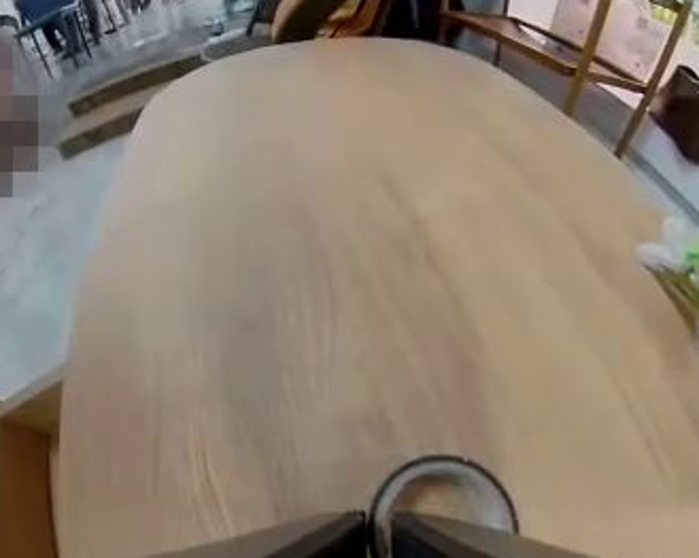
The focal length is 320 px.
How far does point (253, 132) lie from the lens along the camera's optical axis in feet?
0.997

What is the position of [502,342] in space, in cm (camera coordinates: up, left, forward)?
(-3.1, -8.1, 15.4)

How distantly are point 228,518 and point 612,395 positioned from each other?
20.4 centimetres

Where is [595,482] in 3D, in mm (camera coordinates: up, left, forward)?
(-91, -118, 104)

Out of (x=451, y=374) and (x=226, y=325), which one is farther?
(x=226, y=325)

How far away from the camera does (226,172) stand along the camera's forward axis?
262 millimetres

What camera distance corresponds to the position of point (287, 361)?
154mm

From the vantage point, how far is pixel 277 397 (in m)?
0.142

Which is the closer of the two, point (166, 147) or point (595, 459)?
point (595, 459)

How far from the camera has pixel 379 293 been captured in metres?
0.177

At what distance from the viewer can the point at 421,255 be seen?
194 millimetres

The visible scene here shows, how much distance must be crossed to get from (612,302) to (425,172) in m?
0.165

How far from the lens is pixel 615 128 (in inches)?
28.31

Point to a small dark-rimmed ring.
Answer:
(442,463)

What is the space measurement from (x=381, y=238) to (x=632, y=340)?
0.171 metres

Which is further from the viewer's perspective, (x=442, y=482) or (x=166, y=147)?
(x=166, y=147)

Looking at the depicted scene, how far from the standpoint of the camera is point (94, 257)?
215 mm

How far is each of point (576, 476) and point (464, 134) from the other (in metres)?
0.294
